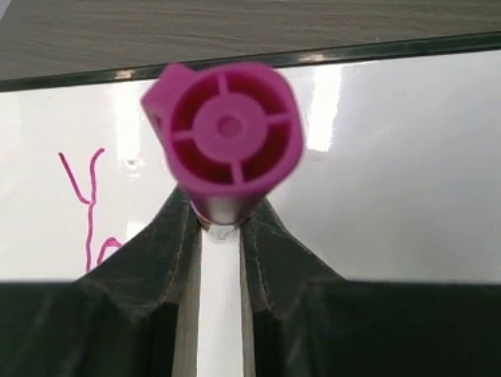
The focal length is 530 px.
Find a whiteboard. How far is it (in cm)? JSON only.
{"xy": [494, 165], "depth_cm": 16.1}
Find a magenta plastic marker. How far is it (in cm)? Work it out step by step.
Location: (224, 121)
Opposite edges: (205, 70), (260, 200)
Apparent span = √((260 − 205)² + (200 − 70)²) = 141 px
Physical span ≈ 1.7 cm
Depth = focal length × physical span ÷ apparent span = 530 × 1.7 ÷ 141 = 6.4 cm
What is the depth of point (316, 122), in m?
0.184
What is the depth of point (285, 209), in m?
0.192
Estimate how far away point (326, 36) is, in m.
0.399
